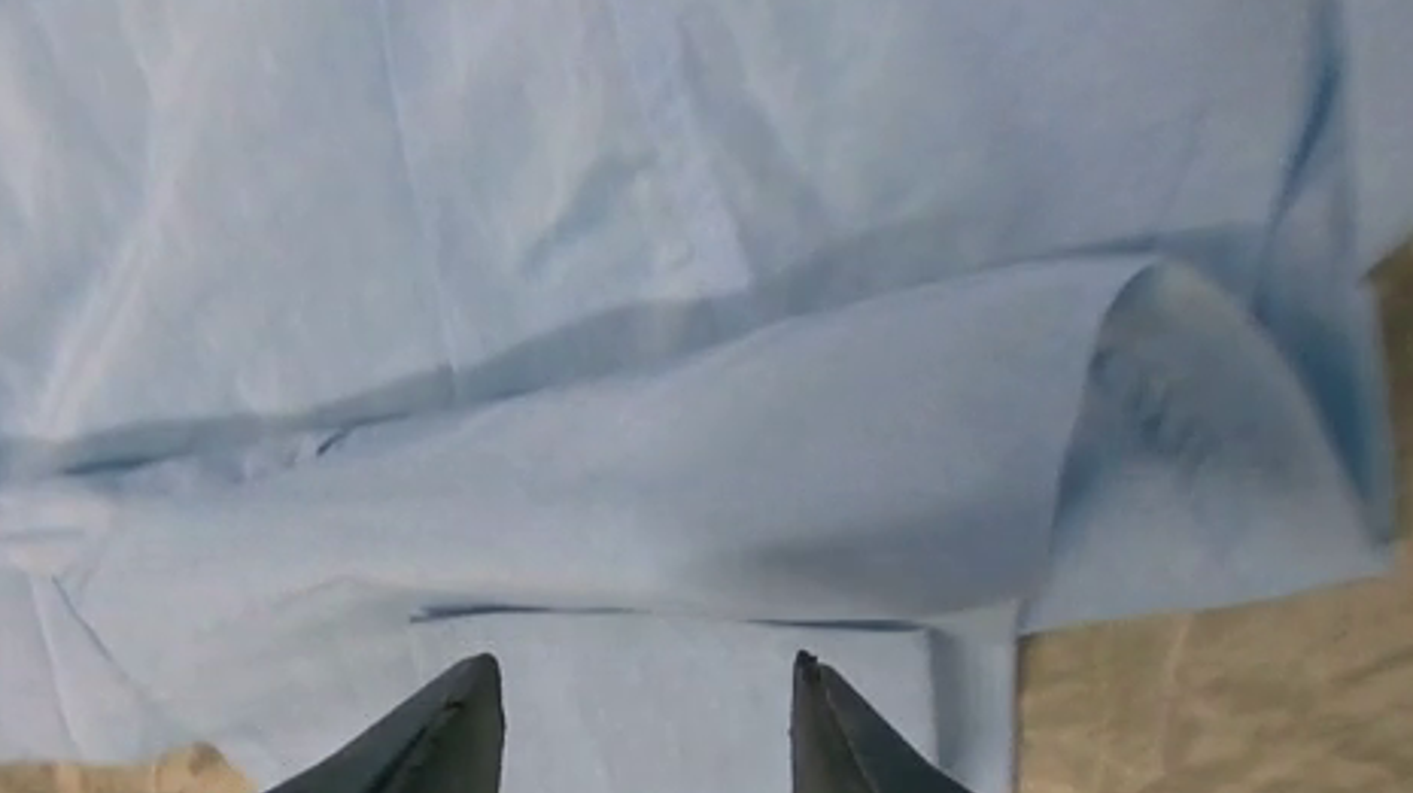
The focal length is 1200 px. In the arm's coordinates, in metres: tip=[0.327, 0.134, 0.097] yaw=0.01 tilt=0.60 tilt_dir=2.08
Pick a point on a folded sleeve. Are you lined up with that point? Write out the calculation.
Folded sleeve: pixel (691, 472)
Where the gripper would land if lowered straight down: (763, 535)
Offset right in the picture ≈ -0.013 m
Offset up in the picture ≈ 0.010 m
Picture right, in the arm's axes = (cos(yaw), sin(yaw)) = (cos(0.01), sin(0.01)) = (1.000, 0.010)
Picture up, in the arm's axes = (-sin(yaw), cos(yaw)) = (-0.010, 1.000)
Move = offset right × picture right + offset up × picture up = -0.013 × (1.000, 0.010) + 0.010 × (-0.010, 1.000) = (-0.013, 0.010) m
Target = tip + move = (0.327, 0.134) + (-0.013, 0.010) = (0.314, 0.144) m
Distance to move = √((-0.013)² + 0.010²) = 0.016 m
Lined up (within 0.02 m)? 0.016 < 0.02, so yes
